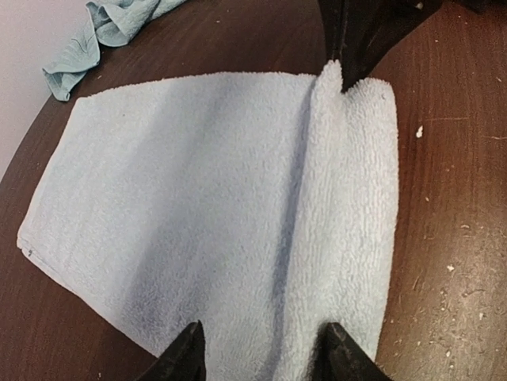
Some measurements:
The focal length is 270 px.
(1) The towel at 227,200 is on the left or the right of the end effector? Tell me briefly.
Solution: Confirmed: left.
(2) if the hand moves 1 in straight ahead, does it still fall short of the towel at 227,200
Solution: yes
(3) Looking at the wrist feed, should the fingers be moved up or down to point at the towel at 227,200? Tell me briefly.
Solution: Camera frame says up.
